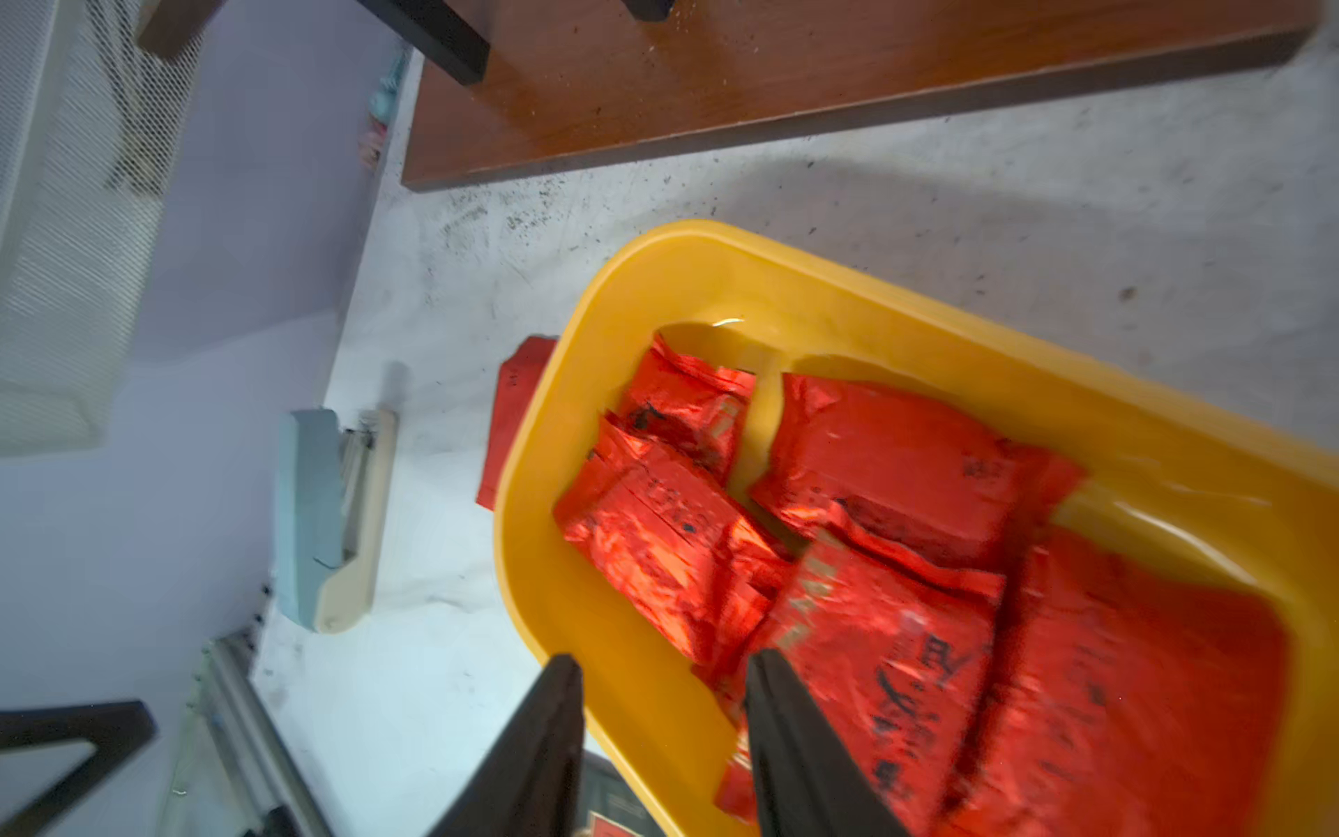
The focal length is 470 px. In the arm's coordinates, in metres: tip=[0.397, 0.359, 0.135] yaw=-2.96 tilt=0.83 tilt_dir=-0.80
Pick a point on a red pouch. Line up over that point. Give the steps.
Red pouch: at (932, 480)
Where the gripper would land: (776, 613)
Gap right in the image ≈ 0.048 m
Gap up in the image ≈ 0.040 m
Image right, in the arm's axes = (cos(yaw), sin(yaw)) = (cos(-2.96), sin(-2.96)) = (-0.984, -0.181)
Image up, in the arm's axes = (-sin(yaw), cos(yaw)) = (0.181, -0.984)
Move = gap right × image right + gap up × image up = 0.048 × (-0.984, -0.181) + 0.040 × (0.181, -0.984) = (-0.040, -0.048) m
Target = tip + move = (0.397, 0.359) + (-0.040, -0.048) = (0.357, 0.311) m
Distance to move = √((-0.040)² + (-0.048)²) = 0.062 m
Lined up already (within 0.02 m)? 0.062 ≥ 0.02, so no
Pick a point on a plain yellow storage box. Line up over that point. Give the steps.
Plain yellow storage box: at (1160, 510)
Where the gripper would land: (776, 613)
Gap right in the image ≈ 0.105 m
Gap up in the image ≈ 0.033 m
Image right, in the arm's axes = (cos(yaw), sin(yaw)) = (cos(-2.96), sin(-2.96)) = (-0.984, -0.181)
Image up, in the arm's axes = (-sin(yaw), cos(yaw)) = (0.181, -0.984)
Move = gap right × image right + gap up × image up = 0.105 × (-0.984, -0.181) + 0.033 × (0.181, -0.984) = (-0.097, -0.051) m
Target = tip + move = (0.397, 0.359) + (-0.097, -0.051) = (0.300, 0.308) m
Distance to move = √((-0.097)² + (-0.051)²) = 0.110 m
Lined up already (within 0.02 m)? 0.110 ≥ 0.02, so no
